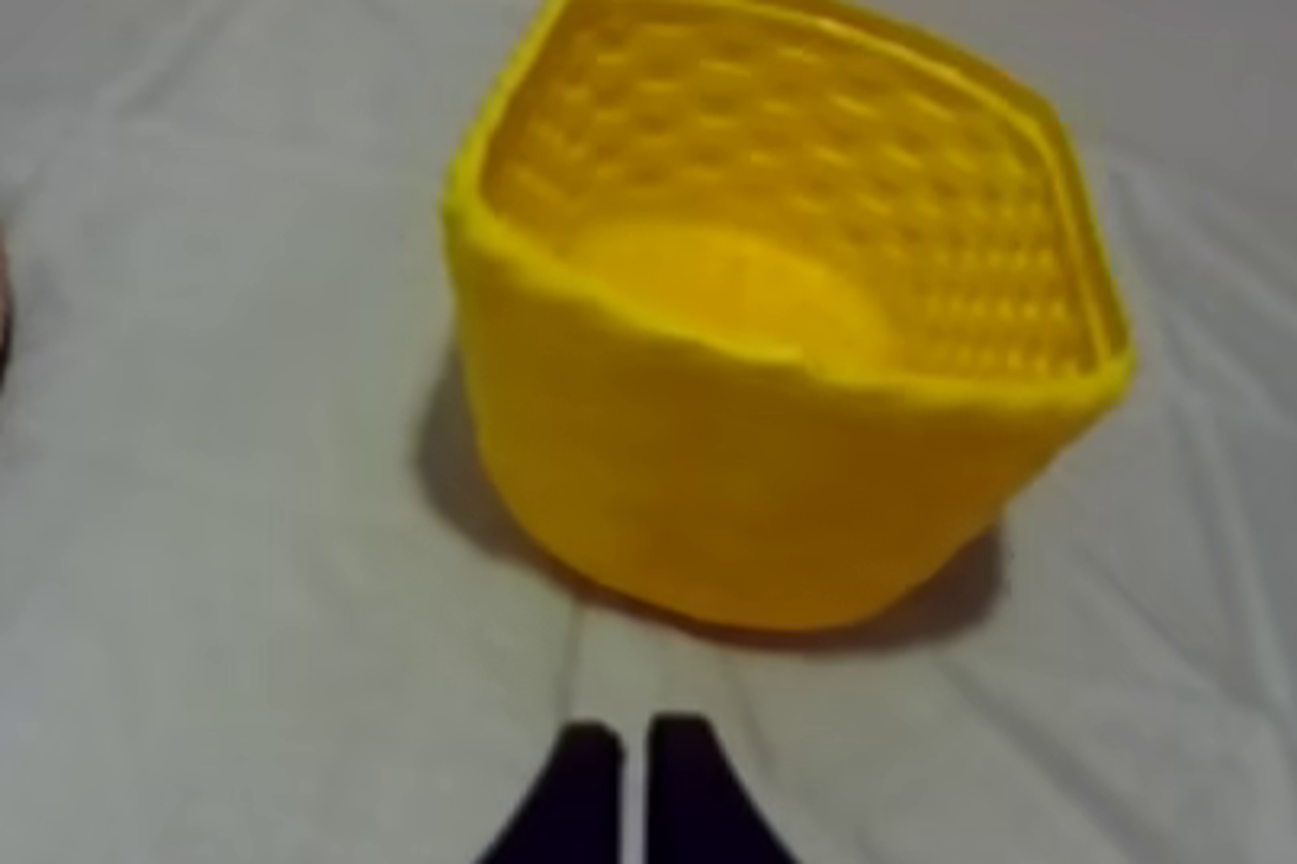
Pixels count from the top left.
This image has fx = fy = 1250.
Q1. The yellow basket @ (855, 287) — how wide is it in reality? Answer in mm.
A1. 161 mm or so.

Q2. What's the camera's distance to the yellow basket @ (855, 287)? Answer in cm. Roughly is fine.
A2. Maybe 48 cm.

